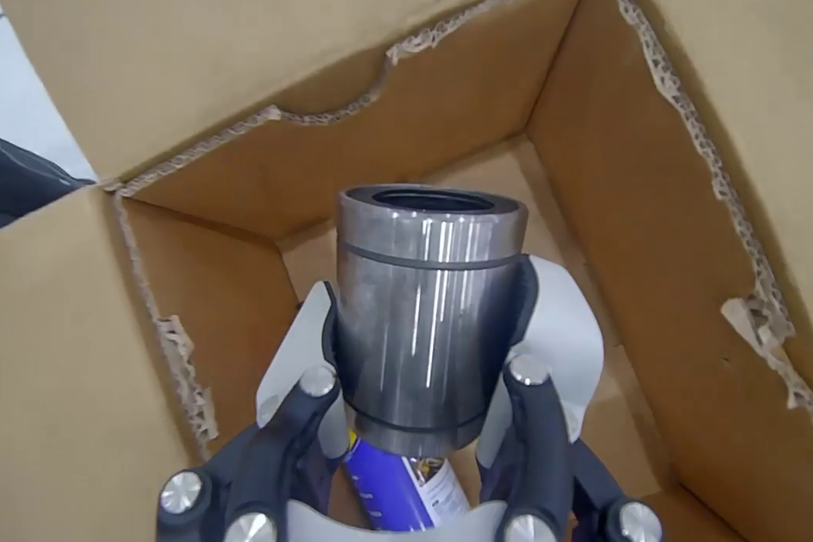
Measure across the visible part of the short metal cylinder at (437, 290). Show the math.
Real size: about 7.7 cm
Endpoints: (437, 188), (437, 456)
Apparent size = 456 - 188 = 268 px
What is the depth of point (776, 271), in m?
0.12
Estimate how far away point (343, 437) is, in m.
0.09
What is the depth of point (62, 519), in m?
0.15
